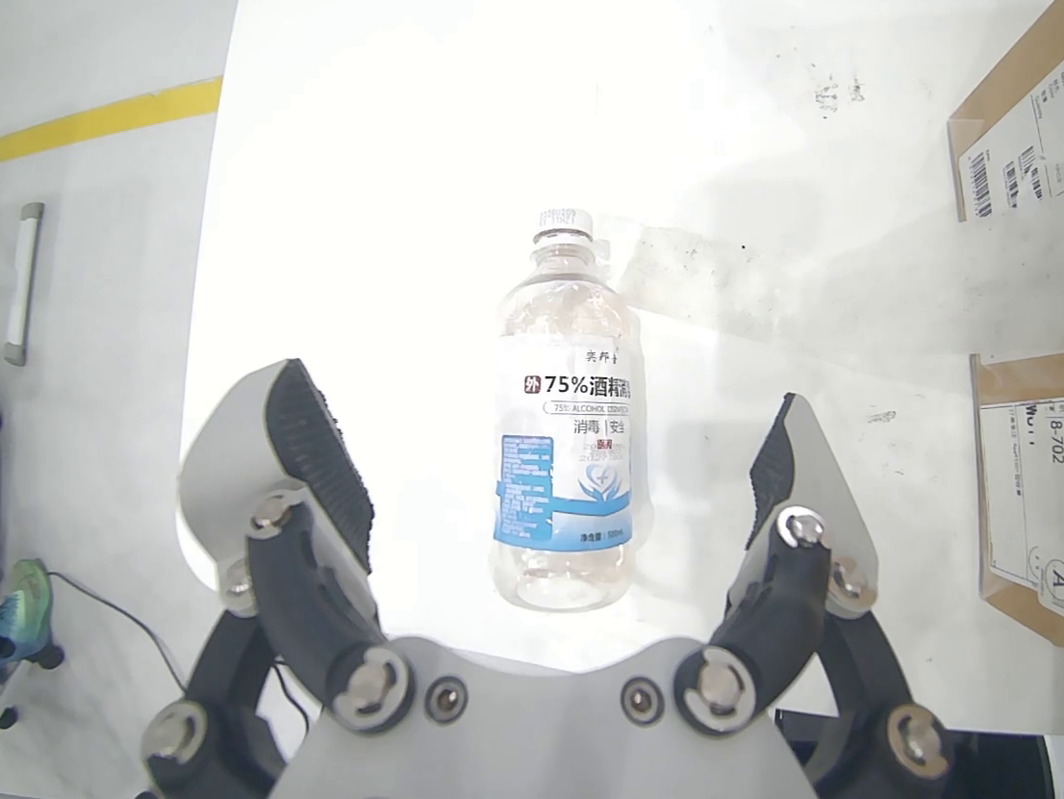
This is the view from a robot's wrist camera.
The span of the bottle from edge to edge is 2.3 inches.
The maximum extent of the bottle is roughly 7.0 inches.
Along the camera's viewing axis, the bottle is 7.2 inches out.
